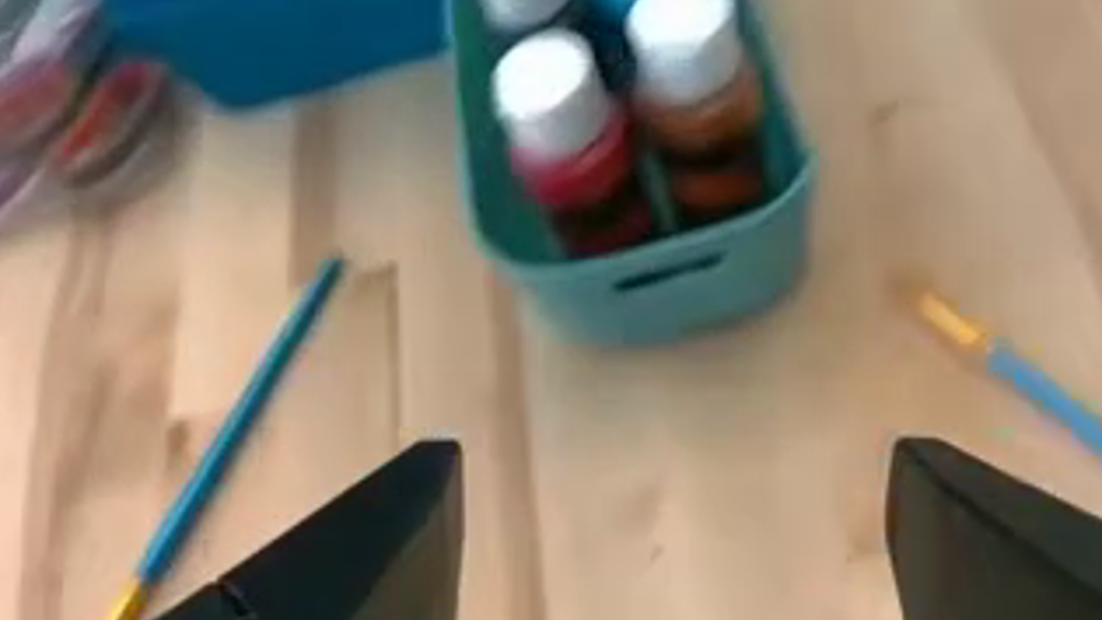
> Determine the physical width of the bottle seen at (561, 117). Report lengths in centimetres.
3.4
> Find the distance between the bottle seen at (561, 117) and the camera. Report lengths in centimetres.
29.9
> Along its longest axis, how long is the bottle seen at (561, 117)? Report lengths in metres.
0.067
